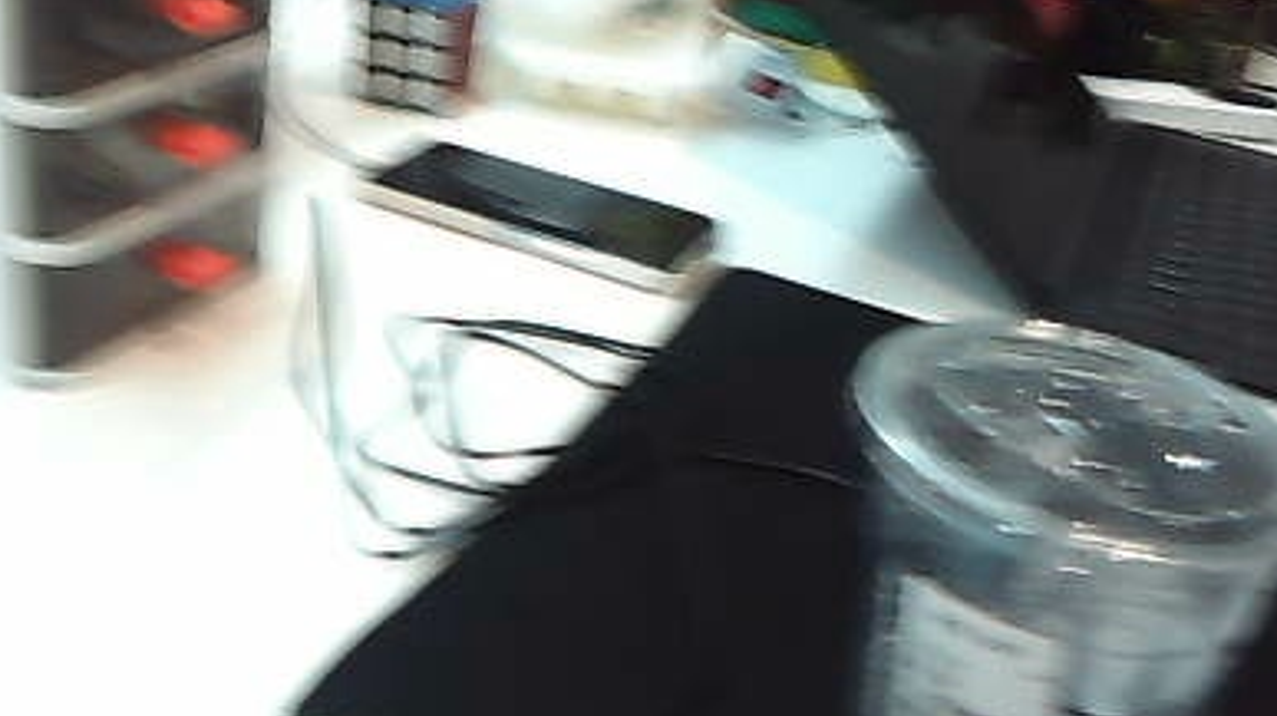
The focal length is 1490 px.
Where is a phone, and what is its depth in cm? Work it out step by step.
Position in the image: (648, 245)
Edge pixels: (385, 169), (709, 261)
Apparent size = √((709 − 385)² + (261 − 169)²) = 337 px
Real size ≈ 16.1 cm
Distance from the camera = focal length × real size / apparent size = 1490 × 16.1 / 337 = 71.2 cm
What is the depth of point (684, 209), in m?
0.729
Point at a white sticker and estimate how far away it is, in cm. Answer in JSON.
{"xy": [978, 678], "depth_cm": 31.1}
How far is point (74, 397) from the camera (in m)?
0.521
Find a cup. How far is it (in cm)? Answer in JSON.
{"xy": [1090, 513], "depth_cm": 29.1}
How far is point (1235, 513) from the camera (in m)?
0.294
